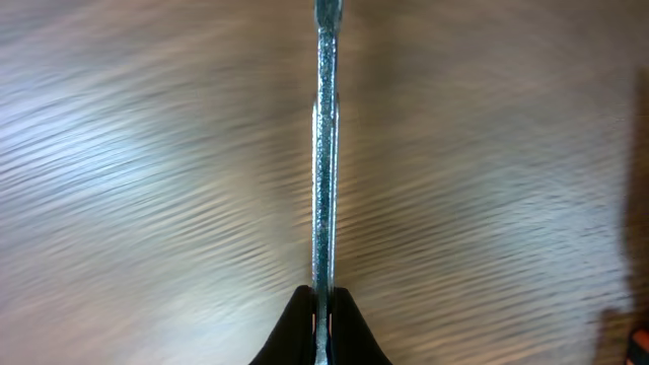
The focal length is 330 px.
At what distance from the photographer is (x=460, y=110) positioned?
0.085m

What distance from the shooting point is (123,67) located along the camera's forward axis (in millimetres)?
84

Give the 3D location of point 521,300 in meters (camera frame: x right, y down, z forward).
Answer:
(0.064, 0.038, 0.104)

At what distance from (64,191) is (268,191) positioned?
61mm

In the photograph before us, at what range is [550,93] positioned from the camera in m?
0.083

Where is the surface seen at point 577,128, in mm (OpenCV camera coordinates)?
(67, -14, 86)

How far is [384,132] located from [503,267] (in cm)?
5.7

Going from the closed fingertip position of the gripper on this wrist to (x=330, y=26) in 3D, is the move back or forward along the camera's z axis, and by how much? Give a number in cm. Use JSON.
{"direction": "back", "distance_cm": 1.7}

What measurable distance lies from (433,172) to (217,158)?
0.197ft

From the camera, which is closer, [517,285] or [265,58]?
[265,58]

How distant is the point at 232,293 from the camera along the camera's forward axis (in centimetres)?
10.6

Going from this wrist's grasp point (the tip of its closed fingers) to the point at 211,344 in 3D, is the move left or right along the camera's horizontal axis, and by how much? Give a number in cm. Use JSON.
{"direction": "left", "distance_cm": 3.8}

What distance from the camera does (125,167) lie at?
93 mm

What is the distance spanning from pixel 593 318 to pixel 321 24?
123 mm

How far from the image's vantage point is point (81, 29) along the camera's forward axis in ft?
0.267

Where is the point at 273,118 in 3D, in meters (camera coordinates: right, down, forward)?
(-0.013, -0.017, 0.087)

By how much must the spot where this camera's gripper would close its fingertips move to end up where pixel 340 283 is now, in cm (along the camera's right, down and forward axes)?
(0.6, -0.3, 0.8)

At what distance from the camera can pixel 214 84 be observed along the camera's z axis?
8.5 cm

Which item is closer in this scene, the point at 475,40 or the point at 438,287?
the point at 475,40

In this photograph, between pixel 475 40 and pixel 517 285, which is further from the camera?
pixel 517 285

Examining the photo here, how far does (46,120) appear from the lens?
89 millimetres

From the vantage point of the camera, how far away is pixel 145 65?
0.084 meters

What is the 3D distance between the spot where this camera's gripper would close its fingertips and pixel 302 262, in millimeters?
13

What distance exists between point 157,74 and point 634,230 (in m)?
0.140

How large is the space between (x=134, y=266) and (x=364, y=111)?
0.086 m
